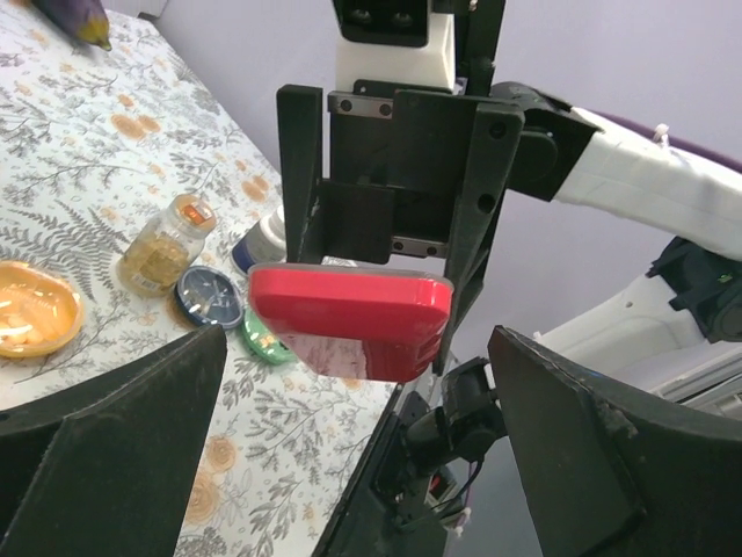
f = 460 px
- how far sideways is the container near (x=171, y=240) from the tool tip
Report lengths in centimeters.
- left by 15.9 cm
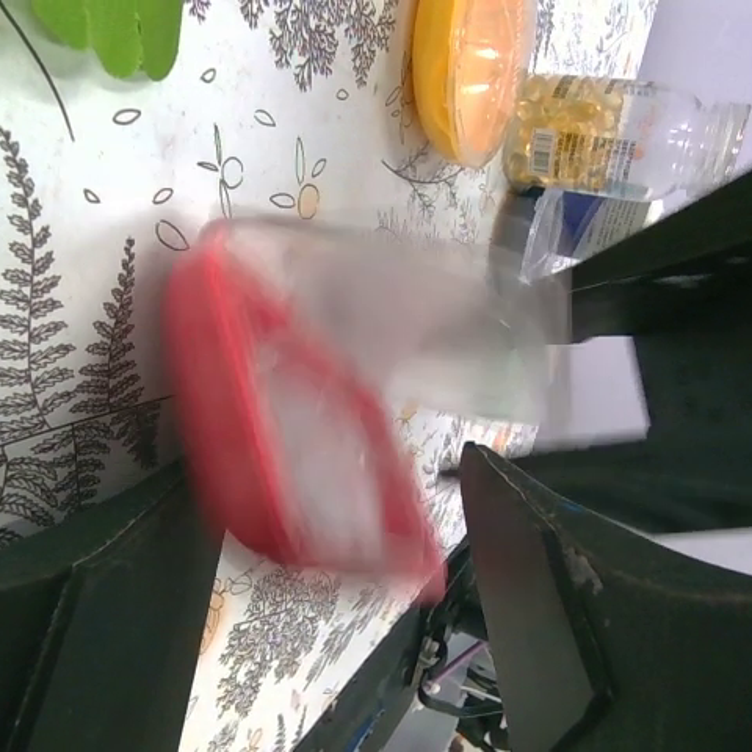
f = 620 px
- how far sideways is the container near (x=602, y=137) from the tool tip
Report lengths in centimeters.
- right by 11.2 cm
